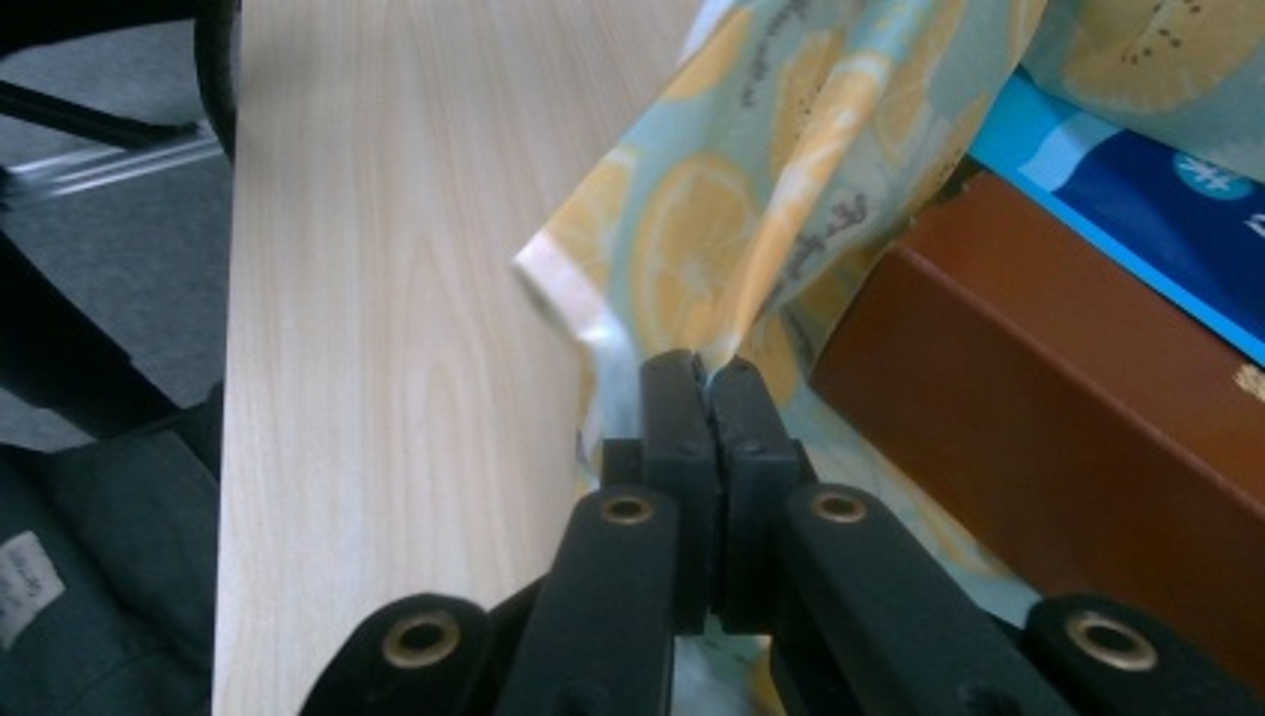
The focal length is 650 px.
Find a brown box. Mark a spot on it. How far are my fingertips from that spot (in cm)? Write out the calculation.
Where the fingertips would meet: at (682, 395), depth ≈ 11.2 cm
Brown box: at (1048, 448), depth ≈ 13.5 cm
Forward = object depth - fingertip depth = 13.5 - 11.2 = 2.3 cm
Right of the fingertips ≈ 7.8 cm
Down from the fingertips ≈ 1.3 cm
Straight-line distance = sqrt(forward^2 + right^2 + down^2) = sqrt(2.3^2 + 7.8^2 + 1.3^2) = 8.2 cm
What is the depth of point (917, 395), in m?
0.154
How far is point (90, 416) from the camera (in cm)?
38.2
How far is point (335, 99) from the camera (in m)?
0.252
